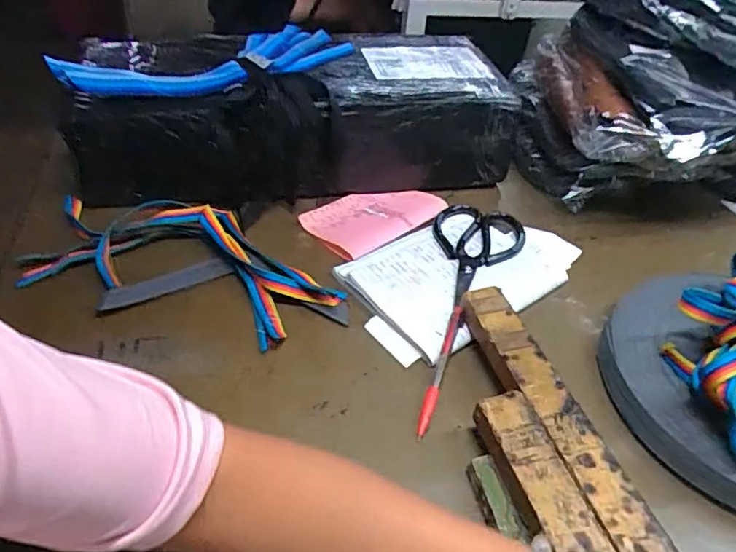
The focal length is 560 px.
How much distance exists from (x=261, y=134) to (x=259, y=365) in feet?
0.871

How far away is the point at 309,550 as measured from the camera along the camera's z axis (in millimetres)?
275

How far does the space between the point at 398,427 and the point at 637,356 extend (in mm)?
217

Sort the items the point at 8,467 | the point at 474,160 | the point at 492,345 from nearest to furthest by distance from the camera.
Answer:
the point at 8,467, the point at 492,345, the point at 474,160

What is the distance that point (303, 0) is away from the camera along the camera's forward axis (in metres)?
2.545

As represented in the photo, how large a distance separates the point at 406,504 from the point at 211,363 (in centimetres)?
27.3

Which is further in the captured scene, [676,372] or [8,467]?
[676,372]

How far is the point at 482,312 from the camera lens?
501mm

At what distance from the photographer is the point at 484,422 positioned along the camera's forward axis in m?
0.417

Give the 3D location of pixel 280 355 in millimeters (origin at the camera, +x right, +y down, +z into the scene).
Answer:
(-79, 73, 507)

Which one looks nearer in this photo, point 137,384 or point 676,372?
point 137,384

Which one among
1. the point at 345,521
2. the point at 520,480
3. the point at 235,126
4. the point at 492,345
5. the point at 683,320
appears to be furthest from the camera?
the point at 235,126

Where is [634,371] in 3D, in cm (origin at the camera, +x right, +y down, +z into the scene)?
(22.4, 8.0, 46.7)

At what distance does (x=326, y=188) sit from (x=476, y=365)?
29.7cm

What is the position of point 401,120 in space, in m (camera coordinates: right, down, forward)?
(0.038, -0.180, 0.645)

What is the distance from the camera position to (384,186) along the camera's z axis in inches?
27.72

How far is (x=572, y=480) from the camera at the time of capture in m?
0.379

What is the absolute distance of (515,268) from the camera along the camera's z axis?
1.934ft

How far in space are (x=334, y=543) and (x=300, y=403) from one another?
0.688ft

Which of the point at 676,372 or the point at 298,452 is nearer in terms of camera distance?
the point at 298,452

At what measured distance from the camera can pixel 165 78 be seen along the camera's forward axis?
1.985 ft

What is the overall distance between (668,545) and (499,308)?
219mm

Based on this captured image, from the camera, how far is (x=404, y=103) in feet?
2.040
